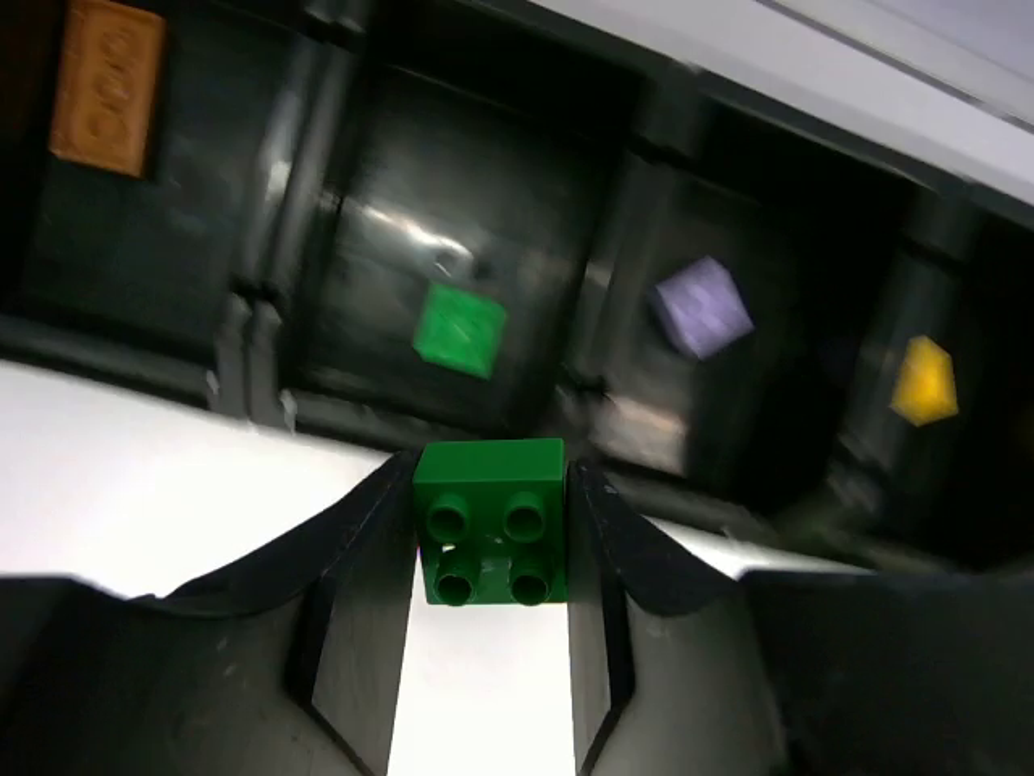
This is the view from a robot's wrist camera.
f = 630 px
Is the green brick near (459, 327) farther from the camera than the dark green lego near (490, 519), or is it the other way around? green brick
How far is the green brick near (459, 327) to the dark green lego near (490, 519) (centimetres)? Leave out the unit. 15.6
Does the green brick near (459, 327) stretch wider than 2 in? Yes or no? No
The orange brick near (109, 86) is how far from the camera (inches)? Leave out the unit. 9.9
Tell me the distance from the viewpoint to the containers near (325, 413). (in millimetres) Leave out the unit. 255
